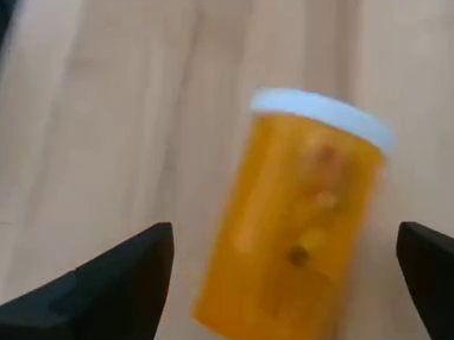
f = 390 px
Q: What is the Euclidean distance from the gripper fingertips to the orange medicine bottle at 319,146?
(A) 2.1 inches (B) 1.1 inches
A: (B)
